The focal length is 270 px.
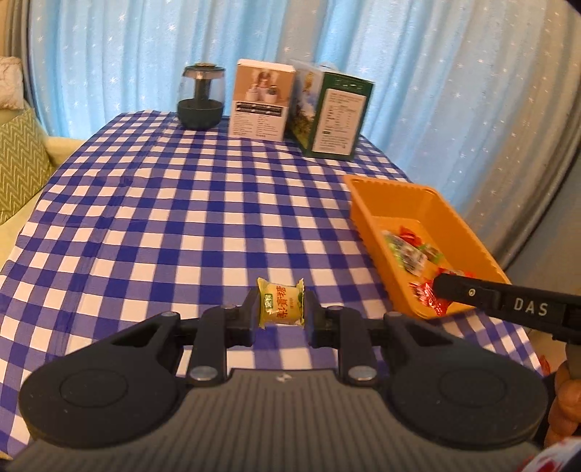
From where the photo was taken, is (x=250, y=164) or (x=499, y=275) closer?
(x=499, y=275)

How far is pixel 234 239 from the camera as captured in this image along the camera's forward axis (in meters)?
0.37

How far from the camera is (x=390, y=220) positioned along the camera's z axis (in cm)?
47.8

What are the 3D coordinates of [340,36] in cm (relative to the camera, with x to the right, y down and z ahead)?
(19.2, -64.6, 72.7)

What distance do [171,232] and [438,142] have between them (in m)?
0.96

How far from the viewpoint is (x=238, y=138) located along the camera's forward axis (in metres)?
0.63

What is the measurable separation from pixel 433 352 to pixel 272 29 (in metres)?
1.00

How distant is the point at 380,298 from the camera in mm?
335

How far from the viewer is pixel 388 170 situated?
0.65m

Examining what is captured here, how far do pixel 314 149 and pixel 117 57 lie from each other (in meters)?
0.87

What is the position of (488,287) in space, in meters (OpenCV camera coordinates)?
(0.112, 0.032, 0.115)

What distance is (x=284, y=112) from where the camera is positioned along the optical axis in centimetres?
61.3

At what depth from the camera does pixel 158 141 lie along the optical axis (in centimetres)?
55.7

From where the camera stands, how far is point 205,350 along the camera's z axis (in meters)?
0.07

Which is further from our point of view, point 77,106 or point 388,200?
point 77,106

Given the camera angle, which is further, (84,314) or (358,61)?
(358,61)

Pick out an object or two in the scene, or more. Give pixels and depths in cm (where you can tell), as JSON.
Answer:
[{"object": "yellow candy", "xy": [281, 304], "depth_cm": 14.3}, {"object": "dark glass jar", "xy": [200, 97]}, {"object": "blue-and-white checked cloth", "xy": [152, 224], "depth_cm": 35.7}, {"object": "white box", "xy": [262, 104], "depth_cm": 59.6}, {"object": "green box", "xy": [332, 115], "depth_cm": 55.6}]

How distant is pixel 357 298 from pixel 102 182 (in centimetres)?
46.0
